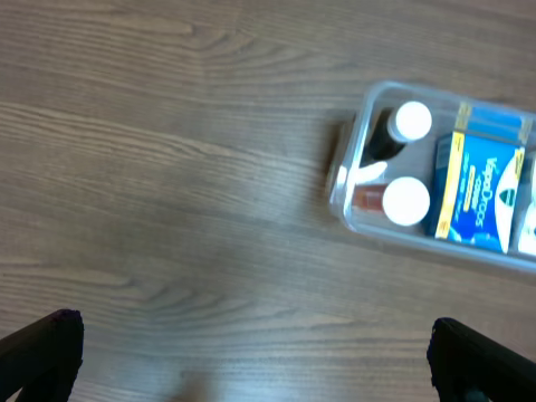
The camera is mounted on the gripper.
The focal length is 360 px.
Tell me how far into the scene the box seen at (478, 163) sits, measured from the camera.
37.4 centimetres
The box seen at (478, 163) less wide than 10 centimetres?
yes
